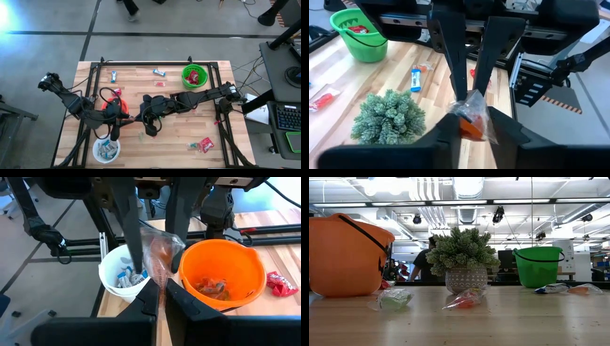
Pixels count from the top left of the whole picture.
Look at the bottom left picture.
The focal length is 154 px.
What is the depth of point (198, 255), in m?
0.379
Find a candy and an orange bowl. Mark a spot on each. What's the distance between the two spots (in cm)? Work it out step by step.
Candy: pixel (157, 254), depth ≈ 9.9 cm
Orange bowl: pixel (218, 275), depth ≈ 41.0 cm
Difference in the image plane ≈ 18.7 cm
Depth difference = 41.0 - 9.9 = 31.1 cm
Straight-line distance = √(difference in the image plane² + depth difference²) = √(18.7² + 31.1²) = 36.3 cm
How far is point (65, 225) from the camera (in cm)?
231.4
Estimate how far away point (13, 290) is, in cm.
170.2
